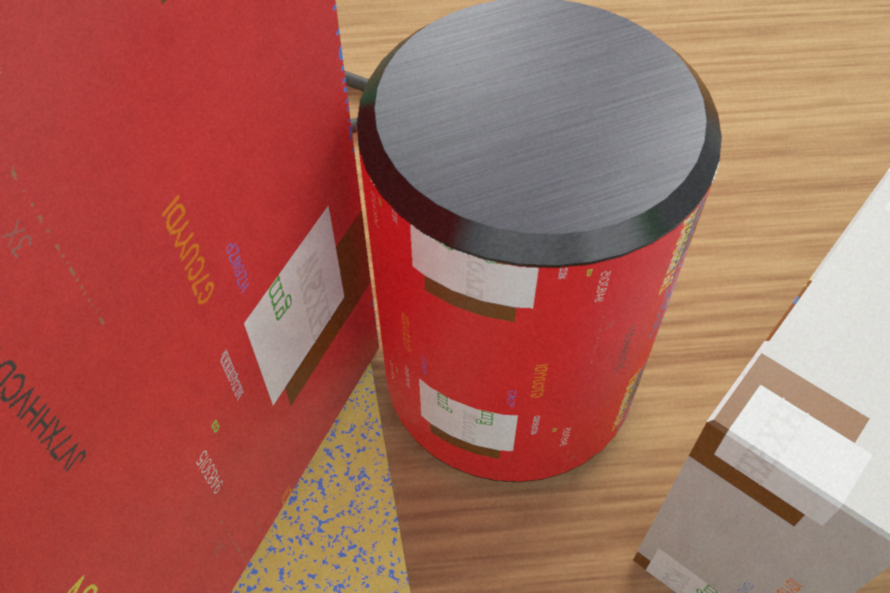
Query: Quick sanity check: the can seen at x=528, y=225 more than 0.3 m out from the camera?
Result: No
Query: So how far away from us is the spot at pixel x=884, y=431 in this picture in m? Tell me briefly.
Result: The depth of the spot at pixel x=884, y=431 is 0.168 m.
Query: What distance separates the spot at pixel x=325, y=579 from the camera in m? Use a full sentence.
Result: The camera is separated from the spot at pixel x=325, y=579 by 0.237 m.
Query: Hey, which is nearer the camera, the spot at pixel x=61, y=573 or the spot at pixel x=394, y=291? Use a full sentence.
Result: Of the spot at pixel x=61, y=573 and the spot at pixel x=394, y=291, the lower depth value goes to the spot at pixel x=61, y=573.
Query: Let me check the distance from the spot at pixel x=532, y=414 to the can seen at x=528, y=225. Report lengths in m. Use a full sentence.
Result: From the spot at pixel x=532, y=414 to the can seen at x=528, y=225 it is 0.065 m.
Query: Need depth of the spot at pixel x=726, y=496 from the camera. Report lengths in m. Use a full sentence.
Result: Measured from the camera, the spot at pixel x=726, y=496 is 0.184 m away.
Query: Estimate depth: the spot at pixel x=532, y=414. Report lengths in m. Use a full sentence.
Result: From the look of it, the spot at pixel x=532, y=414 is 0.214 m from the camera.
Query: How long would a straight line from the spot at pixel x=394, y=291 to the spot at pixel x=884, y=431 be in m? Use a full sentence.
Result: distance from the spot at pixel x=394, y=291 to the spot at pixel x=884, y=431 is roughly 0.101 m
